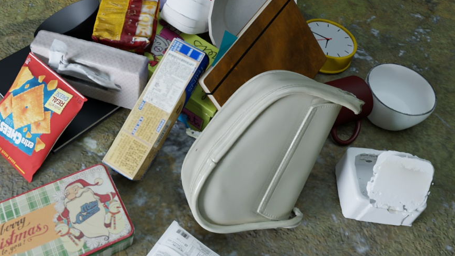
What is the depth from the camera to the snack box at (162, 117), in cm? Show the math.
Edge pixels: (193, 46), (118, 173)
Physical size across the view ≈ 21.3 cm
Apparent size = √((193 - 118)² + (173 - 46)²) = 147 px
Focal length ≈ 480 px
Depth = focal length · physical size / apparent size = 480 · 21.3 / 147 = 69.6 cm
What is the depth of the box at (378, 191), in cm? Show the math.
Edge pixels: (335, 174), (434, 174)
Physical size across the view ≈ 13.8 cm
Apparent size = 434 - 335 = 99 px
Depth = focal length · physical size / apparent size = 480 · 13.8 / 99 = 66.9 cm
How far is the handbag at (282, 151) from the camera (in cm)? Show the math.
Edge pixels: (301, 74), (215, 233)
Physical size across the view ≈ 24.7 cm
Apparent size = √((301 - 215)² + (233 - 74)²) = 181 px
Depth = focal length · physical size / apparent size = 480 · 24.7 / 181 = 65.5 cm
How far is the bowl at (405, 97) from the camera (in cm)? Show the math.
Edge pixels: (372, 96), (435, 96)
Physical size across the view ≈ 10.7 cm
Apparent size = 435 - 372 = 63 px
Depth = focal length · physical size / apparent size = 480 · 10.7 / 63 = 81.5 cm
